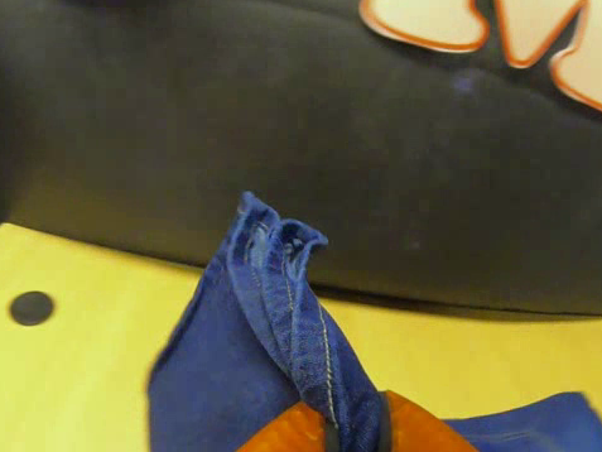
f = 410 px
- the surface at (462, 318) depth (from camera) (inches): 18.1
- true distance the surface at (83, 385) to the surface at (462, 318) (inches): 16.9
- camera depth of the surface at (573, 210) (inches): 14.9
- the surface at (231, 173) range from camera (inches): 14.8
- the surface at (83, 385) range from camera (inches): 11.5
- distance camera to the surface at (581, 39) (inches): 11.3
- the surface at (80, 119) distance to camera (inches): 13.7
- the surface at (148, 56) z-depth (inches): 12.4
